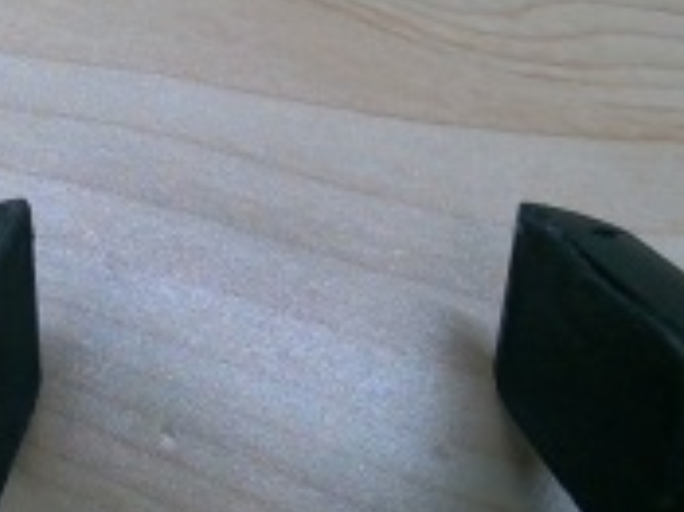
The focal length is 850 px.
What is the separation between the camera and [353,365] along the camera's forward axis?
0.109m

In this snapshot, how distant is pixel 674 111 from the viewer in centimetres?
13.7

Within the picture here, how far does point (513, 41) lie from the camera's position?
139 mm

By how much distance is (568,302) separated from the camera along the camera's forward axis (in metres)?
0.084

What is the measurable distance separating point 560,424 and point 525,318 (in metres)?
0.011

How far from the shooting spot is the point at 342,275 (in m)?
0.115

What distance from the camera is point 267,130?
12.4 cm

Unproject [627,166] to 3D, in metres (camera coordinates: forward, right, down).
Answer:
(0.131, 0.040, -0.013)

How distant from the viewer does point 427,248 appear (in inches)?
4.69

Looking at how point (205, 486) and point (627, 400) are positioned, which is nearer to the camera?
point (627, 400)

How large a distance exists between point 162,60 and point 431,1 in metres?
0.045

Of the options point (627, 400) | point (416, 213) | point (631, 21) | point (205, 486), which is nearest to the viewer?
point (627, 400)

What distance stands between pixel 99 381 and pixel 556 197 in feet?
0.224

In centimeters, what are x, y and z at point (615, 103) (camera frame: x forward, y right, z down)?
(13.6, 4.0, -2.3)

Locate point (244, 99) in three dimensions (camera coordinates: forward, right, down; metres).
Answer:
(0.127, -0.015, -0.023)

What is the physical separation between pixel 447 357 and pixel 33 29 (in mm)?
80

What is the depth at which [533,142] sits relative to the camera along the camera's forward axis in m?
0.130

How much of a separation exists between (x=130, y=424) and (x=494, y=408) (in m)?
0.045

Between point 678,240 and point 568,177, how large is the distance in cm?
1.7

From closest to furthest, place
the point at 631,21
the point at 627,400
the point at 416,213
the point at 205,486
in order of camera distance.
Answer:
1. the point at 627,400
2. the point at 205,486
3. the point at 416,213
4. the point at 631,21

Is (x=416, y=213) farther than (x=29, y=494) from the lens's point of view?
Yes

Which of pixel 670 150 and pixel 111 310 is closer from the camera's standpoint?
pixel 111 310

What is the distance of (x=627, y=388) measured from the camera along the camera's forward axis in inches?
3.01
